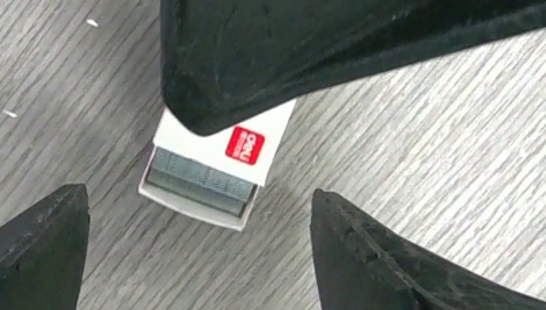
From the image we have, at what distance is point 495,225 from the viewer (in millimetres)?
175

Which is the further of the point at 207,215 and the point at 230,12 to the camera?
the point at 207,215

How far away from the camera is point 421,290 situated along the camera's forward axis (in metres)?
0.085

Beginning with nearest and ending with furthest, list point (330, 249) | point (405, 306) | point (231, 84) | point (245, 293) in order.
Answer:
1. point (405, 306)
2. point (231, 84)
3. point (330, 249)
4. point (245, 293)

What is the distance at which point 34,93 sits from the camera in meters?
0.157

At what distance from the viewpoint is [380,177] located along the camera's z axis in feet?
0.558

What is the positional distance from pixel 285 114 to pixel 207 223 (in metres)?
0.041

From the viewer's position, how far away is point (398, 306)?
0.085 m

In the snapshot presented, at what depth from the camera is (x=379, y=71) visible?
0.088 m

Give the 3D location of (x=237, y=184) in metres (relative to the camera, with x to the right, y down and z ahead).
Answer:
(-0.010, 0.007, 0.151)

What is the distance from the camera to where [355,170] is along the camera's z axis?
0.555 ft

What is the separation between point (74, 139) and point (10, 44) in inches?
1.25

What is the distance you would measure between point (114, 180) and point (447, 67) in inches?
3.85

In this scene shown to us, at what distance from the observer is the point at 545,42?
16.7 cm

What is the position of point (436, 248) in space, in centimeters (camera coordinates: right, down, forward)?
(4.6, 2.6, 17.5)

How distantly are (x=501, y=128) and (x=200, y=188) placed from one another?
3.38 inches

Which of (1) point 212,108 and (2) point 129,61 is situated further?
(2) point 129,61

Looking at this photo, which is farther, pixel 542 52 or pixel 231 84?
pixel 542 52

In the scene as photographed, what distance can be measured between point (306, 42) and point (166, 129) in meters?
0.062

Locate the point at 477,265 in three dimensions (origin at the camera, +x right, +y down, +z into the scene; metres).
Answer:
(0.058, 0.032, 0.177)

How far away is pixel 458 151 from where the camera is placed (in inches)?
6.72

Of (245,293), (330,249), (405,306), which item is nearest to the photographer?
(405,306)

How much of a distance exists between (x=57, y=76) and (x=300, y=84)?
0.088 m
